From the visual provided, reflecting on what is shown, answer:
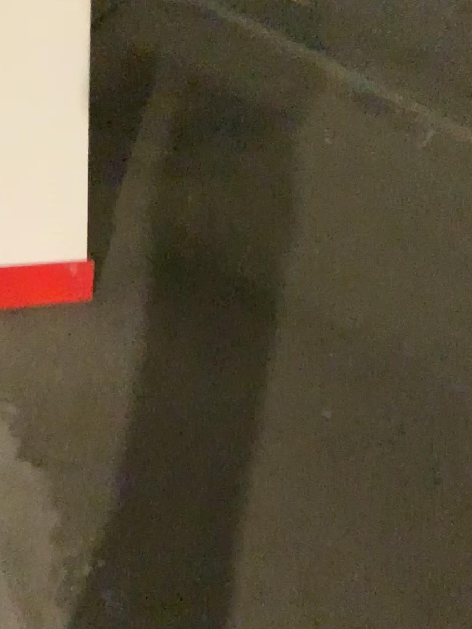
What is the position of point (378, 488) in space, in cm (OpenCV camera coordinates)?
(37, 45, 226)

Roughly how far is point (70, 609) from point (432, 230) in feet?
9.41

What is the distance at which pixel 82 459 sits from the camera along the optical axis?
2.17 m

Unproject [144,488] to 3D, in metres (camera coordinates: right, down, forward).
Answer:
(-0.22, 0.43, 2.13)

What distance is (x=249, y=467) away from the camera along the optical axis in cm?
226

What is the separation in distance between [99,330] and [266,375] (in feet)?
1.80

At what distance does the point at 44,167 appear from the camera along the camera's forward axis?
2.80m

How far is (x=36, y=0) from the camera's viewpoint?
8.33 feet

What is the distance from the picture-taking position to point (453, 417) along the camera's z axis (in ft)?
8.54

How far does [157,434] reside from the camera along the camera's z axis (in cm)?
232

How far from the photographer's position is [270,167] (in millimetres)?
4651

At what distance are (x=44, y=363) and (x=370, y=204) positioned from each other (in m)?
2.24

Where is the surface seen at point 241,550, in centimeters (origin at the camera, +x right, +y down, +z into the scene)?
(1, 54, 198)

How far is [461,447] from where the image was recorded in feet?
8.10

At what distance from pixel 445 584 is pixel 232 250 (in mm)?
1833

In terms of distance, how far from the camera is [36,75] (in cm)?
266
